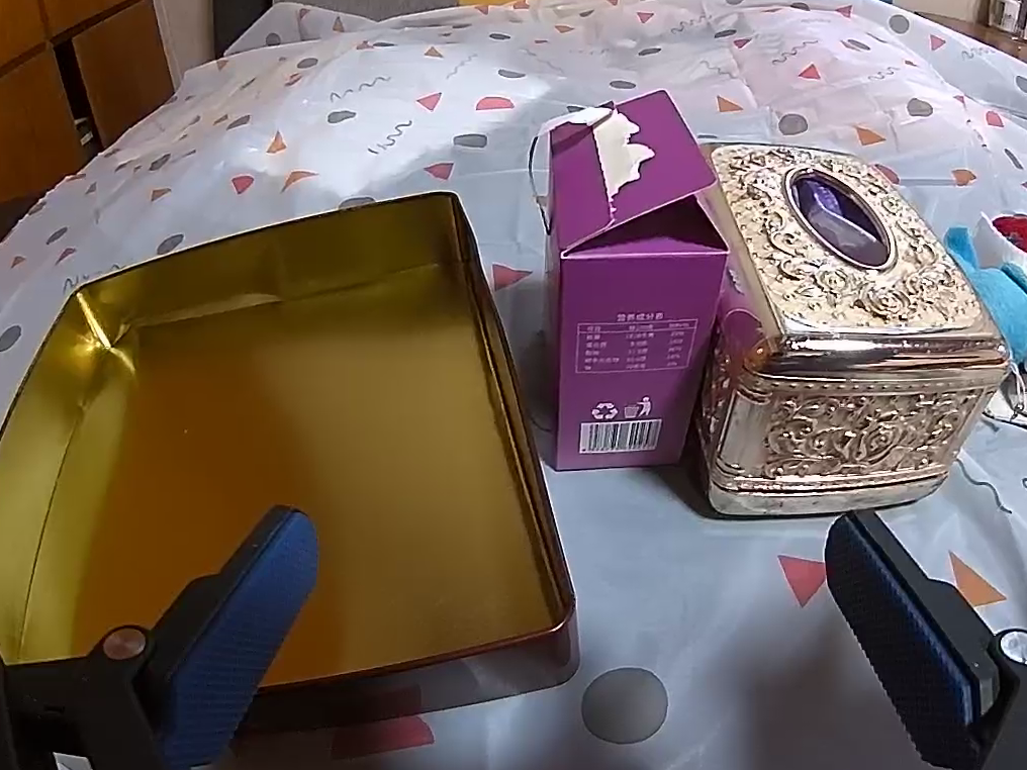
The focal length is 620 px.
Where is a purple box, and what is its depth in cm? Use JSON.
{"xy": [639, 259], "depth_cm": 20.7}
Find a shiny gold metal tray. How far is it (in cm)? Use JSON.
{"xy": [319, 364], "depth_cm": 33.1}
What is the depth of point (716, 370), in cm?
23.3
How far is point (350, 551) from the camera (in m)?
0.242
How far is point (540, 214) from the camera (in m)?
0.448
